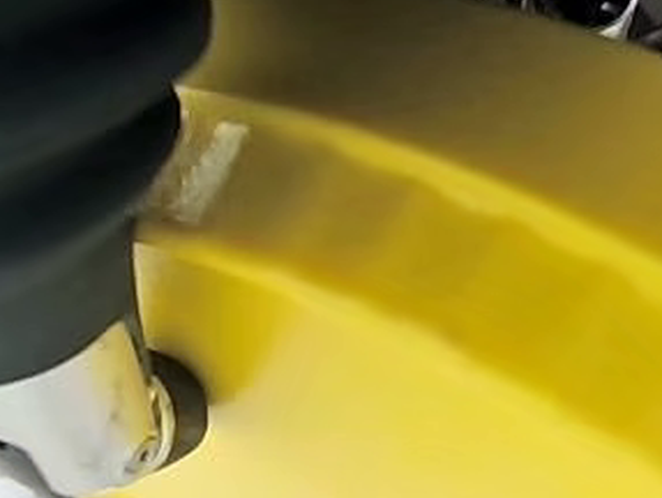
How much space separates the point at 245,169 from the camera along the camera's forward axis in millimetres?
84

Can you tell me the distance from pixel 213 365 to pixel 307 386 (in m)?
0.017

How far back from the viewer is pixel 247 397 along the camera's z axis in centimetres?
12.2

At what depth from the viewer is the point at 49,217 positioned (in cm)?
5.8

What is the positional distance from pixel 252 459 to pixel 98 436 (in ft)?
0.164

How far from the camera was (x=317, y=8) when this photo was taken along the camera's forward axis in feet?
0.300

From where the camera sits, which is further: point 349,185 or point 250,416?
point 250,416

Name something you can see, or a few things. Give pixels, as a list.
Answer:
- underside [100, 402]

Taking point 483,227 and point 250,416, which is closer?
point 483,227

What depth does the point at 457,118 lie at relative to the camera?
3.16 inches

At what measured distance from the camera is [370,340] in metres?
0.078

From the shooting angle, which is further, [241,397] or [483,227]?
[241,397]

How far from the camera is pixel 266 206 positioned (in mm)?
82

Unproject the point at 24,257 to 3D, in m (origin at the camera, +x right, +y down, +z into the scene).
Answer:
(-0.024, 0.001, 0.058)

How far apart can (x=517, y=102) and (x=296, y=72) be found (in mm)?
26

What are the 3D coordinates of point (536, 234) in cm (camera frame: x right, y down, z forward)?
(2.1, -0.2, 7.3)

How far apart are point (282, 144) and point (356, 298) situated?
0.065 ft

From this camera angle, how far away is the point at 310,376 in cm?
10.8
